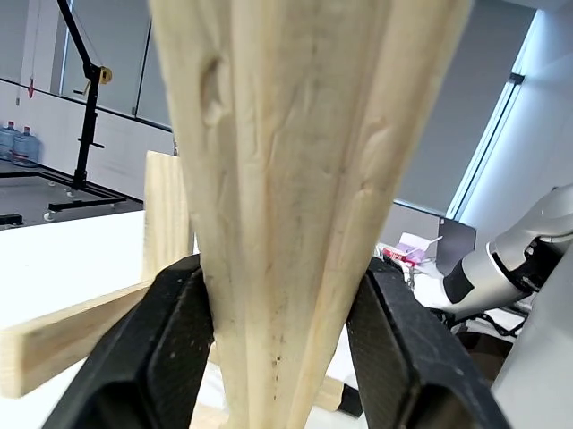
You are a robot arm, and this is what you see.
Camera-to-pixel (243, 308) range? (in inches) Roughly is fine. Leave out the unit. 3
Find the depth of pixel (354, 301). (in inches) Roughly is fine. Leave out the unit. 3
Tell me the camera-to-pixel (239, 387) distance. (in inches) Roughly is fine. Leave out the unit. 4
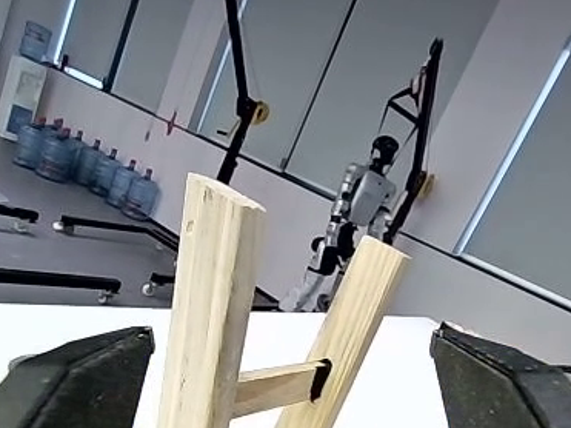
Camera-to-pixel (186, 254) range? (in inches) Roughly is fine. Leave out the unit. 8
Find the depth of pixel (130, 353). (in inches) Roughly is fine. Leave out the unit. 3
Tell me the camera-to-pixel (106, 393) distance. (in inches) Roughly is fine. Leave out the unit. 3
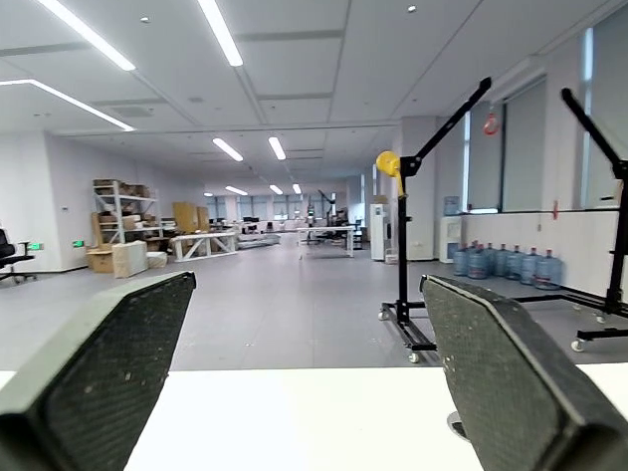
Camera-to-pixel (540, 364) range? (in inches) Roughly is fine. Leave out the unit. 2
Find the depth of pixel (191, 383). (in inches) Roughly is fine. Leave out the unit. 16
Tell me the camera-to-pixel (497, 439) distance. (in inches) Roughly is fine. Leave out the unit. 2
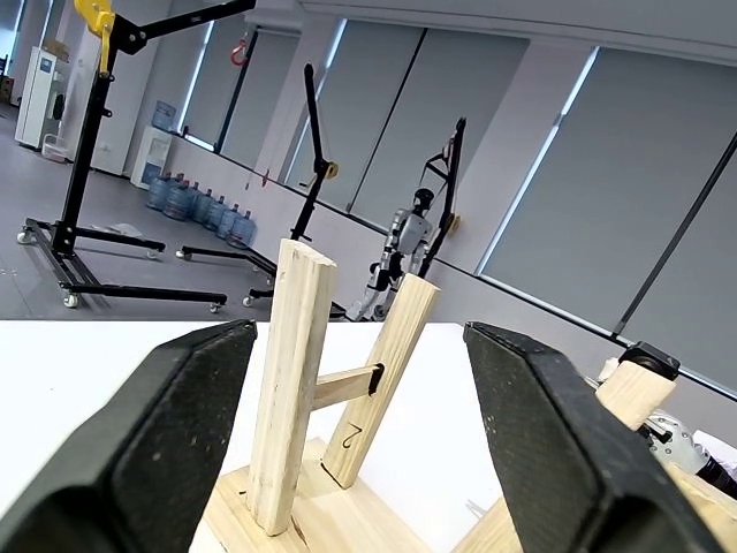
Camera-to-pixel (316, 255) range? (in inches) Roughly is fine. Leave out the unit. 8
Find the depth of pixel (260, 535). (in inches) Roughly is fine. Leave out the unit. 10
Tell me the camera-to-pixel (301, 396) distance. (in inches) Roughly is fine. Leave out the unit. 8
